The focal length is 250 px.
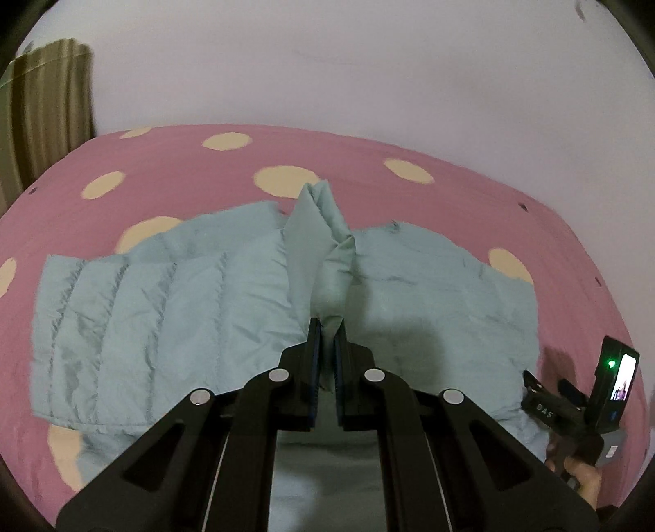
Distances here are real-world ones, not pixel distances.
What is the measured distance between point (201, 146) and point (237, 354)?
1.560 feet

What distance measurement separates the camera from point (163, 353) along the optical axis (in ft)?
0.477

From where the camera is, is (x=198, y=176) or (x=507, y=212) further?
(x=507, y=212)

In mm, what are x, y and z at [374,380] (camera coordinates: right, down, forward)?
(16, 37, 76)

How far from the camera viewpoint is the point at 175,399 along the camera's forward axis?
0.126m

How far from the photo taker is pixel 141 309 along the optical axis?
6.40 inches

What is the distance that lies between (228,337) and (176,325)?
44mm

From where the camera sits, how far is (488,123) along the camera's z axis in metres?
0.499

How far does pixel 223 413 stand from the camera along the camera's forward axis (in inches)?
2.55

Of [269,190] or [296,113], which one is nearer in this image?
[269,190]

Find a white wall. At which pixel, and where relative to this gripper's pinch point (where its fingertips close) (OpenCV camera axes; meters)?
(328, 61), offset (0.004, -0.517, 0.320)

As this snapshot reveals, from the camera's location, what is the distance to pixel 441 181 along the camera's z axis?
492mm

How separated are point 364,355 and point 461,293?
189 millimetres

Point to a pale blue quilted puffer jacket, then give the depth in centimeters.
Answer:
(164,311), 16.7 centimeters

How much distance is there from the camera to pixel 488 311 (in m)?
0.222

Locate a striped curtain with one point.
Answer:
(41,115)

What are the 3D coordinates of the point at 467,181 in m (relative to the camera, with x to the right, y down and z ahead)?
(0.353, -0.215, 0.537)

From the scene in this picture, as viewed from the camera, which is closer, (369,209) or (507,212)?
(369,209)

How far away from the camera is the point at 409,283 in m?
0.233
